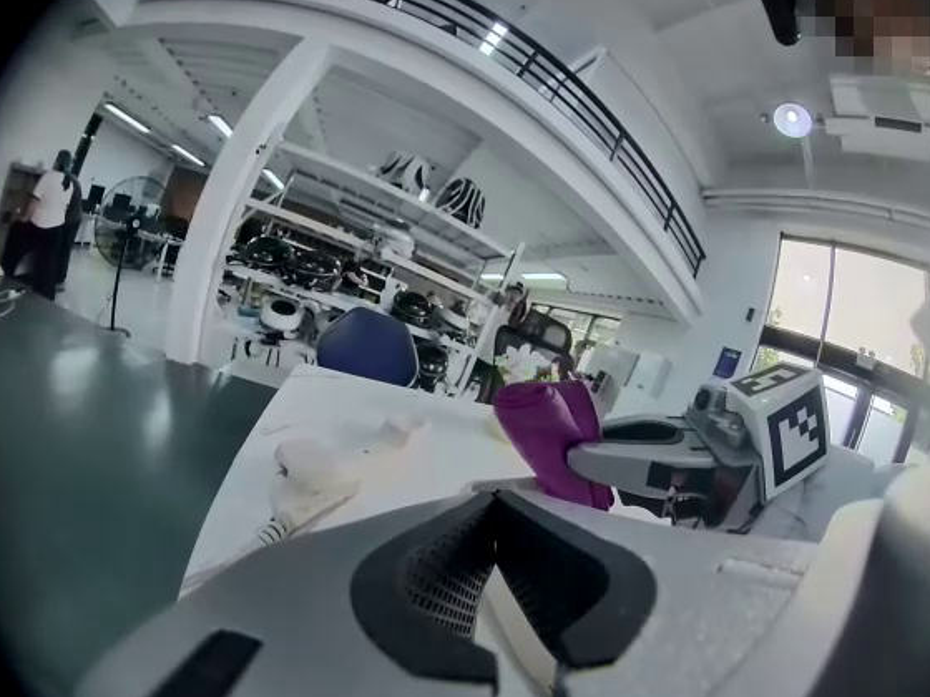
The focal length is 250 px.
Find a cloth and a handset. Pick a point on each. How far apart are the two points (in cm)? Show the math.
Cloth: pixel (548, 437), depth ≈ 18.1 cm
Handset: pixel (324, 467), depth ≈ 18.3 cm
Offset across the image ≈ 18.9 cm
Depth offset = 18.3 - 18.1 = 0.2 cm
Distance = √(offset across the image² + depth offset²) = √(18.9² + 0.2²) = 18.9 cm
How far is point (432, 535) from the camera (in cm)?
6.8
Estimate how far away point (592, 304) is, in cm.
475.6
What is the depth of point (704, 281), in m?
3.224
